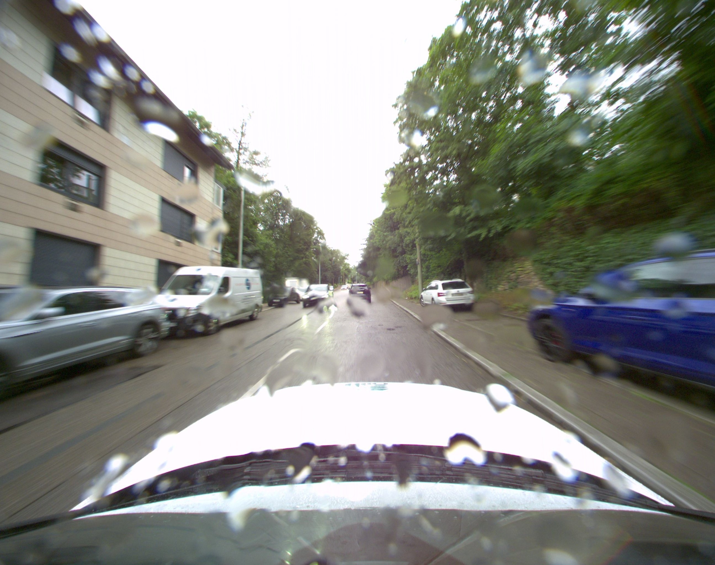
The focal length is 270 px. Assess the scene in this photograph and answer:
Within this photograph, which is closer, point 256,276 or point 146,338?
point 146,338

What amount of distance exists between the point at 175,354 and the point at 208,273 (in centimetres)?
421

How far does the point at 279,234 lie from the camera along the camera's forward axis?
170 feet

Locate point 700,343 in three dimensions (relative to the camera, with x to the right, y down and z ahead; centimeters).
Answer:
(324, 60, 257)

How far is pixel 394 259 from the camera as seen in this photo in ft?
124

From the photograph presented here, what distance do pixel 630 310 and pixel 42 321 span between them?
8.68 meters

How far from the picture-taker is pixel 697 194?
17.2 ft

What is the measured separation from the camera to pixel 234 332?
30.9 feet

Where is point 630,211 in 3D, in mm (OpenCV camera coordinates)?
(6486, -1650, 6472)

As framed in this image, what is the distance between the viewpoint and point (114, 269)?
9224mm

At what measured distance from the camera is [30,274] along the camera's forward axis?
6959mm

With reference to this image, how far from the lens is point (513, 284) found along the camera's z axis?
477 inches

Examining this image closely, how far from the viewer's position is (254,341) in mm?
7608

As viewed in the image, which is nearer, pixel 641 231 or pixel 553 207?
pixel 641 231

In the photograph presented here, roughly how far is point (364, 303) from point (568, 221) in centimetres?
1438

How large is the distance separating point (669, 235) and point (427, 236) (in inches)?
417

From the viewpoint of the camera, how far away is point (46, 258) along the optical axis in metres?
7.44

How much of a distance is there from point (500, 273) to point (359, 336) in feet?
30.0

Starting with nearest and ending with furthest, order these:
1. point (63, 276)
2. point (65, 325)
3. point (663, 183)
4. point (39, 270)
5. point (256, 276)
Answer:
point (65, 325), point (663, 183), point (39, 270), point (63, 276), point (256, 276)

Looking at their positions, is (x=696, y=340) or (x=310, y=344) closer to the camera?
(x=696, y=340)

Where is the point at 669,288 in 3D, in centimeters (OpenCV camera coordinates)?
(339, 8, 295)

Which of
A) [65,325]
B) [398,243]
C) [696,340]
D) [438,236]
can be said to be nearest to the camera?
[696,340]

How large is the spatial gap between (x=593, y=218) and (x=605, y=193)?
901 millimetres
